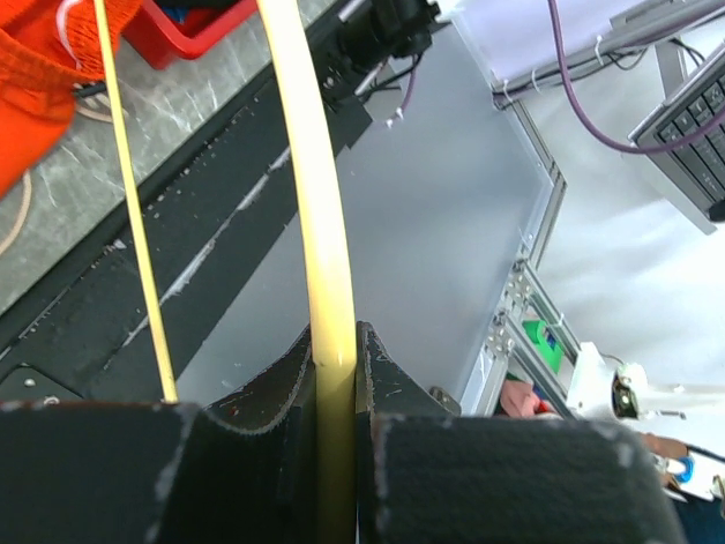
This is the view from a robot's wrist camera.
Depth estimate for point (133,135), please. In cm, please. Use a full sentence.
The camera's distance to point (133,135) comes out to 41.1 cm.
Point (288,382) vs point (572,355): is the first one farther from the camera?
No
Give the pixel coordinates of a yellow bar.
(319,228)
